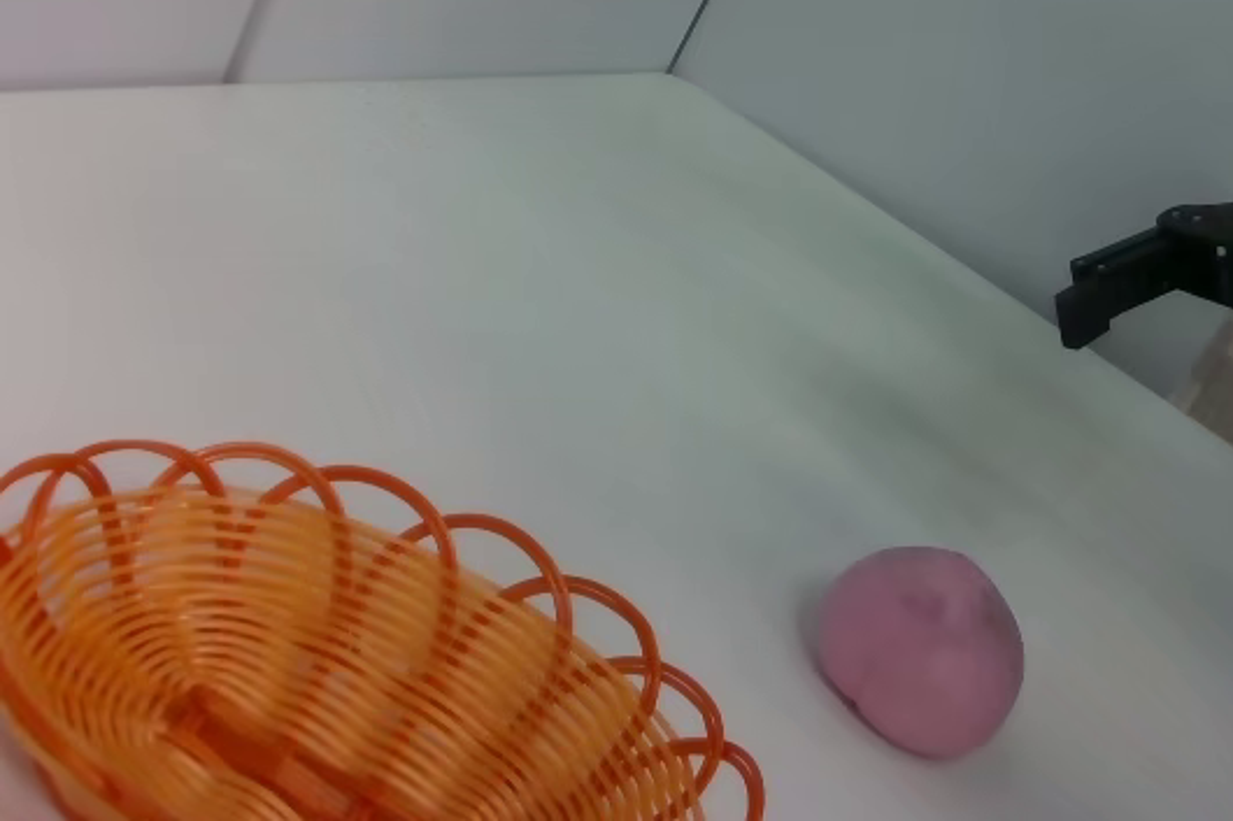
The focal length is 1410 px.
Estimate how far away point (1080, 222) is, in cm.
84.9
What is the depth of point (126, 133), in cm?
53.5
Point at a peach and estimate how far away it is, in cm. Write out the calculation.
Location: (917, 647)
Edges: (847, 570), (1001, 724)
Apparent size = sqrt((1001 - 847)**2 + (724 - 570)**2) = 218 px
True size ~ 6.3 cm
Depth = focal length * true size / apparent size = 1410 * 6.3 / 218 = 40.7 cm
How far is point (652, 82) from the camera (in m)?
0.913
